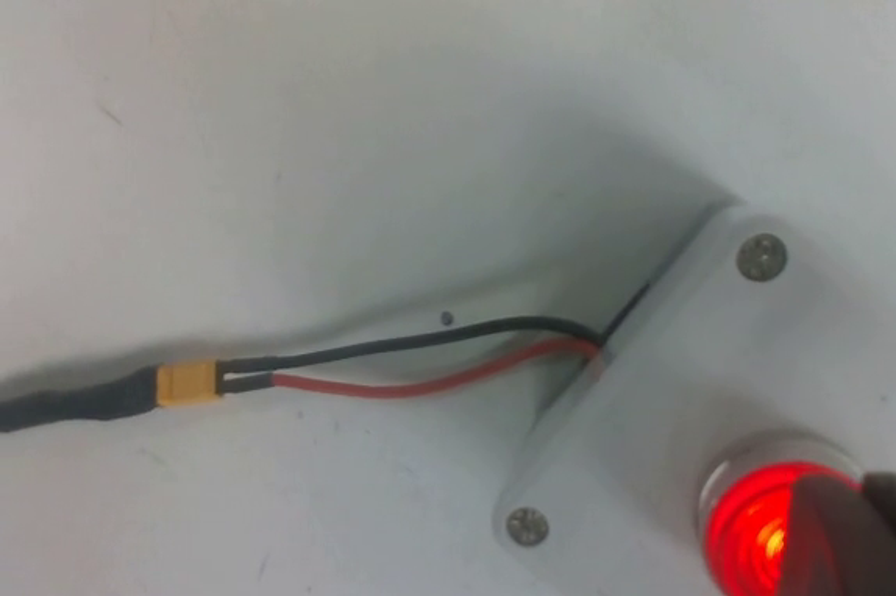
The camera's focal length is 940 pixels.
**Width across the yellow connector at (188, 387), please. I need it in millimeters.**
Approximately 15 millimeters.

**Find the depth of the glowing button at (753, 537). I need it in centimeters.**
Its depth is about 14.1 centimeters.

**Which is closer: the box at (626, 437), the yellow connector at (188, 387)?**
I'd say the box.

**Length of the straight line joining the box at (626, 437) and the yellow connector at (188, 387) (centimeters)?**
It comes to 12.8 centimeters.

